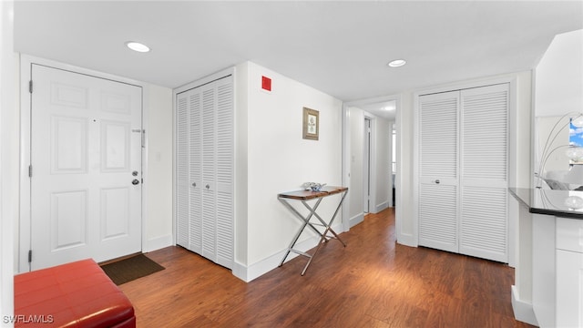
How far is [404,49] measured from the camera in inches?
87.7

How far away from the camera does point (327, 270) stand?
2.74 metres

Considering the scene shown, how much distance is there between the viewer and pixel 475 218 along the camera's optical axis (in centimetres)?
309

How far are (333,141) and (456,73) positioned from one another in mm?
1795

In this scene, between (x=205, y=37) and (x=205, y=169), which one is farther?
(x=205, y=169)

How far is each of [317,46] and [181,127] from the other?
2166 millimetres

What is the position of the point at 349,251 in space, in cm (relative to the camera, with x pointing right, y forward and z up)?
(77, 330, -116)

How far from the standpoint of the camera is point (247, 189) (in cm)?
250

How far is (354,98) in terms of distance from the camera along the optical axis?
4.00 m

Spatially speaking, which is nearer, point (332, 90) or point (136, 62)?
point (136, 62)

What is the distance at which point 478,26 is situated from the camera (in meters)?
1.84

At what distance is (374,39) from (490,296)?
247 centimetres

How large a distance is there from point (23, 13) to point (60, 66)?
3.54 feet

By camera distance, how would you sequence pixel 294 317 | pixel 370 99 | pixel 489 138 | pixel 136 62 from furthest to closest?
1. pixel 370 99
2. pixel 489 138
3. pixel 136 62
4. pixel 294 317

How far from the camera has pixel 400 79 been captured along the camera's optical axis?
3.06m

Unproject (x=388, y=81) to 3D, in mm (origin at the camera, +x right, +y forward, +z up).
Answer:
(1230, 3135, 1045)

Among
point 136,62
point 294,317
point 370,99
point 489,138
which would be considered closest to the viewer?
point 294,317

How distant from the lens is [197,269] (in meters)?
2.73

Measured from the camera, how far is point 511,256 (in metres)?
2.86

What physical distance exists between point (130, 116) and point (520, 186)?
4668 mm

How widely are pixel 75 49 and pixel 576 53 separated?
503 centimetres

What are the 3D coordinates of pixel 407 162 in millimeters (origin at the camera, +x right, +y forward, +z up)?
(1669, 3553, 20)

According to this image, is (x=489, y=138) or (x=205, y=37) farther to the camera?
(x=489, y=138)
